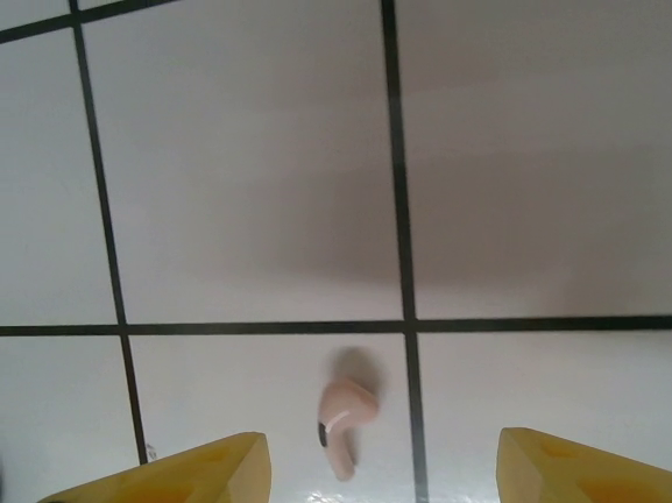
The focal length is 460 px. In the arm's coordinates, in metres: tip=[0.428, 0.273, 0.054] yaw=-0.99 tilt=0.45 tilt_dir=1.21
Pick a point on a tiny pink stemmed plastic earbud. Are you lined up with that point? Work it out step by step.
Tiny pink stemmed plastic earbud: at (344, 422)
Where the gripper would land: (419, 391)
Error right in the picture ≈ -0.020 m
Error up in the picture ≈ -0.008 m
Picture right, in the arm's axes = (cos(yaw), sin(yaw)) = (cos(-0.99), sin(-0.99)) = (0.549, -0.836)
Picture up, in the arm's axes = (-sin(yaw), cos(yaw)) = (0.836, 0.549)
Move = error right × picture right + error up × picture up = -0.020 × (0.549, -0.836) + (-0.008) × (0.836, 0.549) = (-0.018, 0.012) m
New position = tip + move = (0.428, 0.273) + (-0.018, 0.012) = (0.410, 0.285) m
Length of the move = √((-0.018)² + 0.012²) = 0.022 m
Lined up (within 0.02 m)? 0.022 ≥ 0.02, so no
